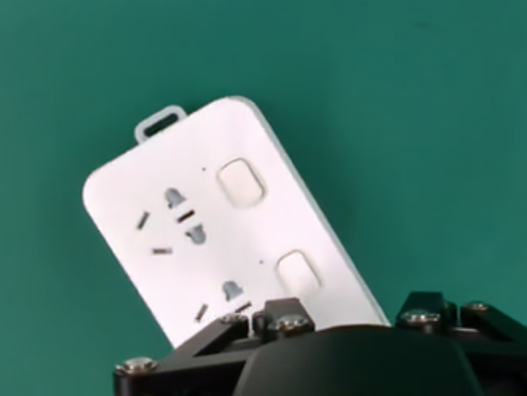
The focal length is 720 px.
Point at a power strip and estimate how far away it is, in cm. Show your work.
Location: (202, 205)
Opposite edges: (142, 298), (311, 194)
Apparent size = √((311 − 142)² + (298 − 194)²) = 198 px
Real size ≈ 7.6 cm
Distance = focal length × real size / apparent size = 720 × 7.6 / 198 = 27.6 cm
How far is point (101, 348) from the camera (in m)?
0.304
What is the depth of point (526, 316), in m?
0.318
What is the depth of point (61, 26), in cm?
29.7
